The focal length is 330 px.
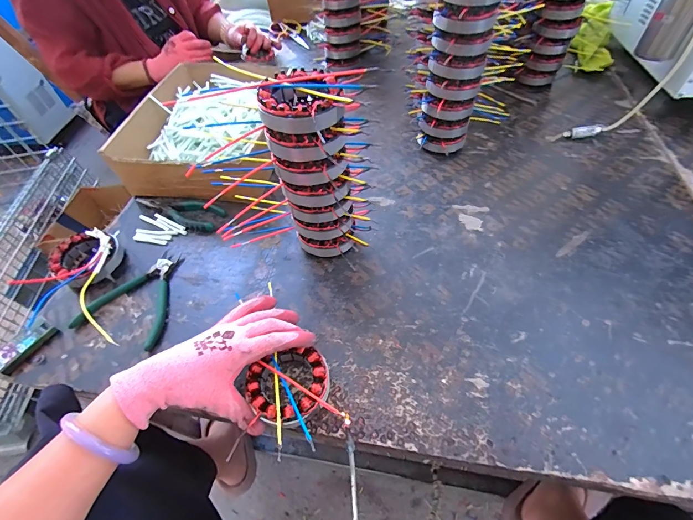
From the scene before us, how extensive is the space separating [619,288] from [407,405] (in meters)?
0.320

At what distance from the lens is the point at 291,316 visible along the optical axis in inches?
15.23

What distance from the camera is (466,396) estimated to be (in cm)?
35.8

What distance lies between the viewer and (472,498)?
738 millimetres

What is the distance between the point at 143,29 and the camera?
0.858 meters

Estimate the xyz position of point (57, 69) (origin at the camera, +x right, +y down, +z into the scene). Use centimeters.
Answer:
(-72.7, -47.9, 83.6)

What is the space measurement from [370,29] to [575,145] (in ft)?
1.898

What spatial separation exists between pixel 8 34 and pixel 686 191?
5.079ft

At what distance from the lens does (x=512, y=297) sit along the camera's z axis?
16.89 inches

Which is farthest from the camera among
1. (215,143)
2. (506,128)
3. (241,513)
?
(241,513)

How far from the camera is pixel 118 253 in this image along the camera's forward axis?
1.562 ft

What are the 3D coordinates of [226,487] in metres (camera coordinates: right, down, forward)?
(-0.232, 0.440, 0.642)

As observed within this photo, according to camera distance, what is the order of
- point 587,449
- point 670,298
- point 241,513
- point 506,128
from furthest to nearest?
point 241,513 → point 506,128 → point 670,298 → point 587,449

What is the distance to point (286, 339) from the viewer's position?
0.346 m

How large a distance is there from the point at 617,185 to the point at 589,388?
370 millimetres

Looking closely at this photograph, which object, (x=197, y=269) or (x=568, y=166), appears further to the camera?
(x=568, y=166)

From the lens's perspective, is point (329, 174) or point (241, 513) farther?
point (241, 513)

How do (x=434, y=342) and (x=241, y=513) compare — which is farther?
(x=241, y=513)

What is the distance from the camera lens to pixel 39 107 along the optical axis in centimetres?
154.7

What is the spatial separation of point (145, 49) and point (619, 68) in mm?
1136

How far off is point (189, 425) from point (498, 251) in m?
0.666

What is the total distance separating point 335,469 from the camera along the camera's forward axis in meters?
0.797

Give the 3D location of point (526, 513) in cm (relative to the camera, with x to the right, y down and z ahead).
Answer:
(30.7, 43.3, 56.6)
